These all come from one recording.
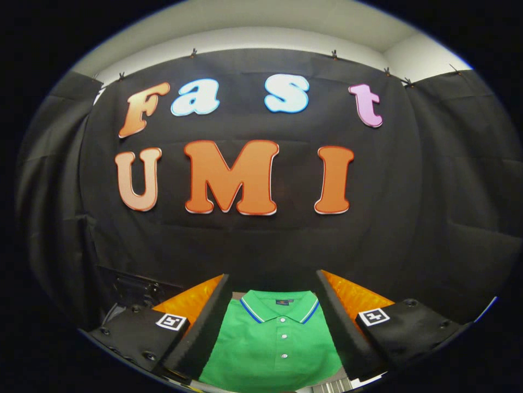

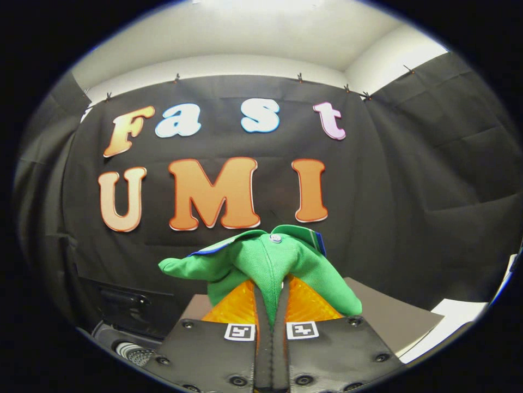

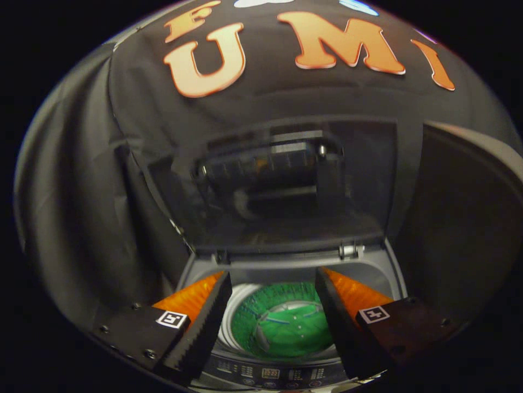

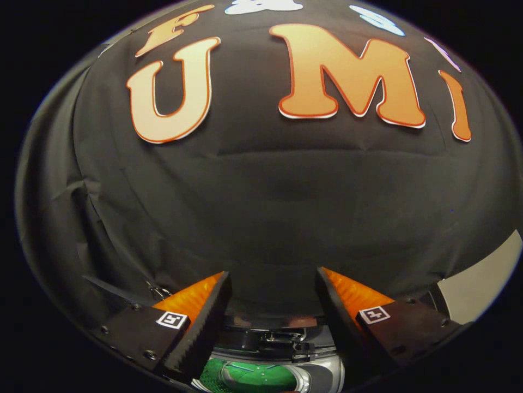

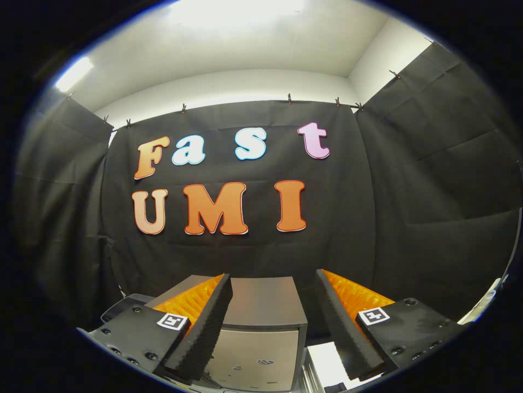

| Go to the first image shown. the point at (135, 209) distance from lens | 74.1 cm |
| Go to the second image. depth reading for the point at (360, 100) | 98.1 cm |
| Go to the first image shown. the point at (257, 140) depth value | 71.4 cm |
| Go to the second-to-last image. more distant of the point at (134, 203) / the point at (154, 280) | the point at (154, 280) |
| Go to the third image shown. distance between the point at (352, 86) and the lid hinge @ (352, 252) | 51.5 cm |
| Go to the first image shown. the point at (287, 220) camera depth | 75.0 cm |
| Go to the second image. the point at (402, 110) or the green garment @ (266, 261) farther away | the point at (402, 110) |
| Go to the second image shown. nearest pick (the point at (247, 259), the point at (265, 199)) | the point at (247, 259) |
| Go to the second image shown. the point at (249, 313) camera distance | 8.1 cm |
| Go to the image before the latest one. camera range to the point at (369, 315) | 5.8 cm |
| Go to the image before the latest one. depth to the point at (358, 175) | 37.1 cm |
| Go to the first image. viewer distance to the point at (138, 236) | 76.3 cm |
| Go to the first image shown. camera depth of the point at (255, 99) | 70.7 cm |
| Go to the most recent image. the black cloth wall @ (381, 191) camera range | 92.6 cm |
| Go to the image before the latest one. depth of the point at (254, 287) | 62.4 cm |
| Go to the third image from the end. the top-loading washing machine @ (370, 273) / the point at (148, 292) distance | 89.1 cm |
